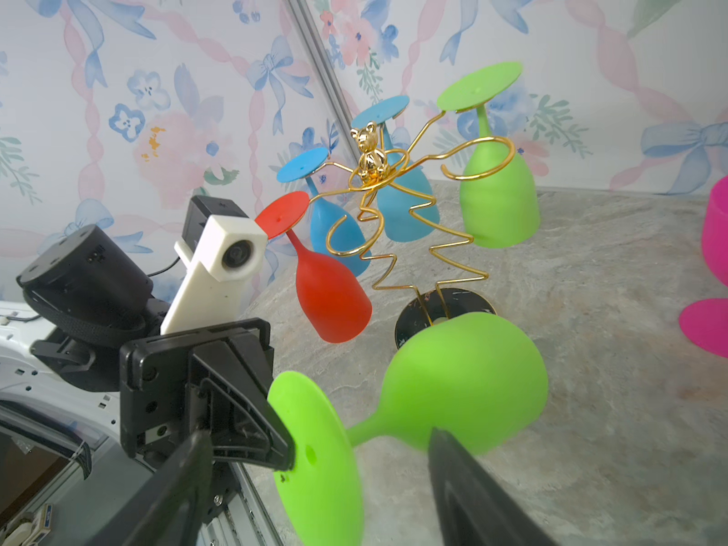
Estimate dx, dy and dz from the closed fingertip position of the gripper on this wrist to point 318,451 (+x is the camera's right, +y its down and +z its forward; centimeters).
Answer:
(-0.6, 2.5, 4.3)

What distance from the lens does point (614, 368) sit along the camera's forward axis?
0.405 m

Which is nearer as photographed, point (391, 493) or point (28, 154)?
point (391, 493)

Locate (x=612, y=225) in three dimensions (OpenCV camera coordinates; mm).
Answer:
(374, -68, 533)

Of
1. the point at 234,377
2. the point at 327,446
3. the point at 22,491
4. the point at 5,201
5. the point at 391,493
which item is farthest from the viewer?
the point at 22,491

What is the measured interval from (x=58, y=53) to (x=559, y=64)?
81.4 centimetres

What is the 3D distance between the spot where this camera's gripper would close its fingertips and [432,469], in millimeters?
36

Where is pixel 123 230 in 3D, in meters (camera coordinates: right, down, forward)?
(-0.504, -0.083, 0.573)

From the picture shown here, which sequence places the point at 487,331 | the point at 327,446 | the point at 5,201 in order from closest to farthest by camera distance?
the point at 327,446
the point at 487,331
the point at 5,201

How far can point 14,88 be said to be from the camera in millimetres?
416

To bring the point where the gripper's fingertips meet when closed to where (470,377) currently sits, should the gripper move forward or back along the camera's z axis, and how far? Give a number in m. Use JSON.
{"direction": "forward", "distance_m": 0.084}

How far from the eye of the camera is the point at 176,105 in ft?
1.925

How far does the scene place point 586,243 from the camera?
530 millimetres

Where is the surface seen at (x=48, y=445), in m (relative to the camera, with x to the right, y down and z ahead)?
(-0.677, 0.349, 0.562)

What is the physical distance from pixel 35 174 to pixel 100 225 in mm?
124

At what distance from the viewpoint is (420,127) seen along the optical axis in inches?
29.91

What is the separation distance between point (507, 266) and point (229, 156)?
0.629 meters

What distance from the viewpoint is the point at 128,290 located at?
0.203 meters

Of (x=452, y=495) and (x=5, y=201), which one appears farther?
(x=5, y=201)

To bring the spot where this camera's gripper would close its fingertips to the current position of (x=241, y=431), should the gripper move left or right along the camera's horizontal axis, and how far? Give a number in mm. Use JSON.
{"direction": "left", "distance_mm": 59}

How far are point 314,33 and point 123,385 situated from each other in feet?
2.808

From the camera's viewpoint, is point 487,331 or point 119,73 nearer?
point 487,331

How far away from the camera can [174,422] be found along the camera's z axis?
0.175 metres

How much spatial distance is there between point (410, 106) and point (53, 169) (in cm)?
73.7

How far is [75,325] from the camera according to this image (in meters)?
0.186

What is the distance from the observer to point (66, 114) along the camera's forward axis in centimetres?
46.7

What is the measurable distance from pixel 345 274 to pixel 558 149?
1.601ft
